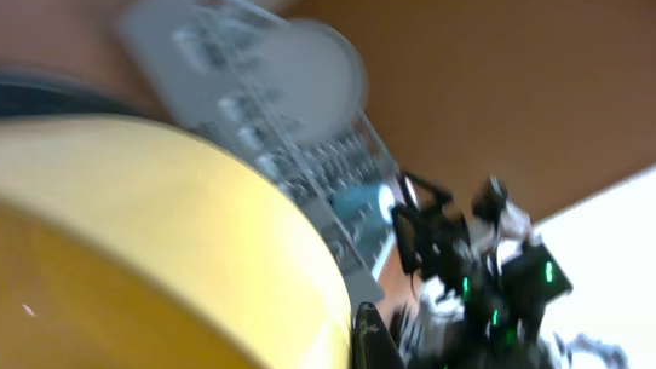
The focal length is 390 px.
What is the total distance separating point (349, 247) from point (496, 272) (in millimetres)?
179

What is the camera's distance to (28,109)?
12.63 inches

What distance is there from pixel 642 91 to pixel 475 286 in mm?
665

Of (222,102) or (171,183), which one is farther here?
(222,102)

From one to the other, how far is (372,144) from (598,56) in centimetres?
51.9

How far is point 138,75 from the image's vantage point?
0.468 metres

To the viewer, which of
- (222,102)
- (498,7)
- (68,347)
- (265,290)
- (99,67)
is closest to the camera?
(265,290)

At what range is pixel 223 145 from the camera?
0.487 metres

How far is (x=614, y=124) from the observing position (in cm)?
80.6

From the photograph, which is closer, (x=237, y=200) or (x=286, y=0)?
(x=237, y=200)

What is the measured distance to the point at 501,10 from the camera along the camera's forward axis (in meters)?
0.834

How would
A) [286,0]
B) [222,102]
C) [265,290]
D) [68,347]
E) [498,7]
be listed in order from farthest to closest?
1. [286,0]
2. [498,7]
3. [222,102]
4. [68,347]
5. [265,290]

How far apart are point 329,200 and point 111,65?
37.0 cm

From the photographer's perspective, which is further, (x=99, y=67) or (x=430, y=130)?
(x=430, y=130)

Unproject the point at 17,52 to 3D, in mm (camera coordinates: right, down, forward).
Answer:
(-264, -113, 349)

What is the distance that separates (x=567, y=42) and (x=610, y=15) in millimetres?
92

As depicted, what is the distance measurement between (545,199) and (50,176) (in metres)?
0.991

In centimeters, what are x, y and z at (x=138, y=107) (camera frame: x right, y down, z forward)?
(-20.2, -8.3, 43.1)

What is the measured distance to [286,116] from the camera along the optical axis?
2.041ft

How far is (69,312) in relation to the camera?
4.94 inches

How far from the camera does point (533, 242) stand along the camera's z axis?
1.464ft

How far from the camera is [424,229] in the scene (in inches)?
16.33

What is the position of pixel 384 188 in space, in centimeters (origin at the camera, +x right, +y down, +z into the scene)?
(9.3, 0.6, 64.2)
